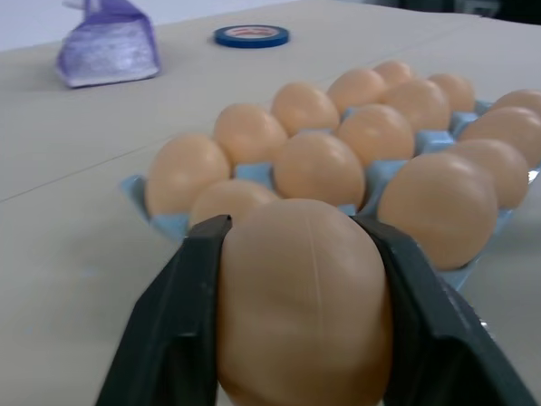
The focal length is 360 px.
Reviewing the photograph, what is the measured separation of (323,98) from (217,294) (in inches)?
7.00

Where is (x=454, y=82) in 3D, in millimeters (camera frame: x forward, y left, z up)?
(244, -125, 82)

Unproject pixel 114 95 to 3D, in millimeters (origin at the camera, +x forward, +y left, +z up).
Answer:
(372, 163, 113)

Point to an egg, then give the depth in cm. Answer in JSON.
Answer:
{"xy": [302, 312], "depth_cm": 6.4}

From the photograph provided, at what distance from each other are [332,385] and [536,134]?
0.195 metres

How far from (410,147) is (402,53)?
38.0cm

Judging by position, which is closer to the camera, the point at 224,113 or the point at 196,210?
the point at 196,210

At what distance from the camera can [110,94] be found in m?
0.374

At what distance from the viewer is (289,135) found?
0.213 meters

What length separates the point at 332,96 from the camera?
0.240 m

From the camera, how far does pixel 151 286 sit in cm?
6.7

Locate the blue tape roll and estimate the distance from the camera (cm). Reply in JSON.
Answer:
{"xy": [251, 33], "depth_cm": 54.2}

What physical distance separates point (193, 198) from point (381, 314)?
10.8 cm

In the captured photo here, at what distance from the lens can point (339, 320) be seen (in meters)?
0.064

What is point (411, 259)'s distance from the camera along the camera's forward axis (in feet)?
0.234

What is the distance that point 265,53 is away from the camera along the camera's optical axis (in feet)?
1.596

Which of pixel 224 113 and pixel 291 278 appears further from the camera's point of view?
pixel 224 113

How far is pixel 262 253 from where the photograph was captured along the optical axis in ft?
0.231

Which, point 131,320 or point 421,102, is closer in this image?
point 131,320
